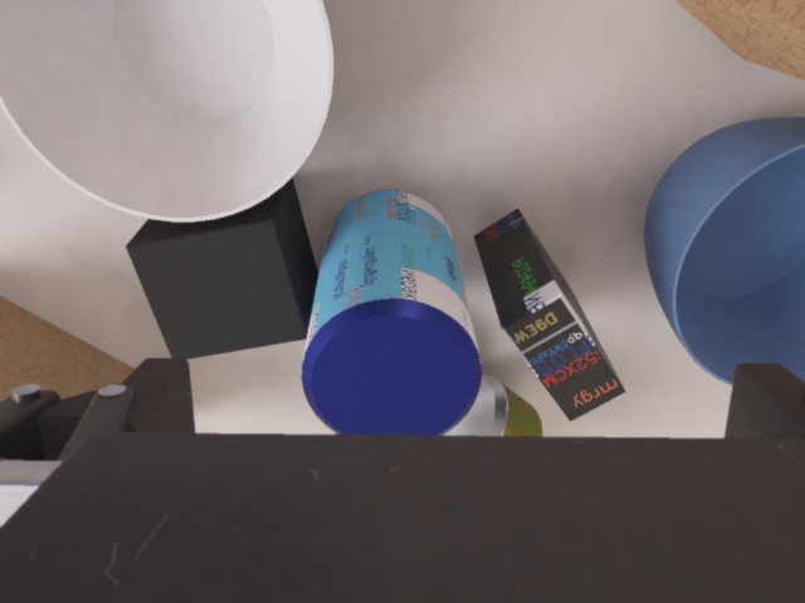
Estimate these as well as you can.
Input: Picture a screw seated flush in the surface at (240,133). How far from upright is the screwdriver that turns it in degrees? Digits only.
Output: 54
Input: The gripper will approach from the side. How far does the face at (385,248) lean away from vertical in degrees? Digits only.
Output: 0
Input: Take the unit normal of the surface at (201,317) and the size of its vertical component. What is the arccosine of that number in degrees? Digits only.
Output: 0
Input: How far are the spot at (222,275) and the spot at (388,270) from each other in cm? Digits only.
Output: 8.0
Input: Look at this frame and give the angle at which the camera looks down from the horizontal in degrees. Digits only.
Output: 61
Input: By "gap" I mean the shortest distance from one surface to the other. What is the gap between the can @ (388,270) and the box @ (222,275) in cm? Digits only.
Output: 0.6
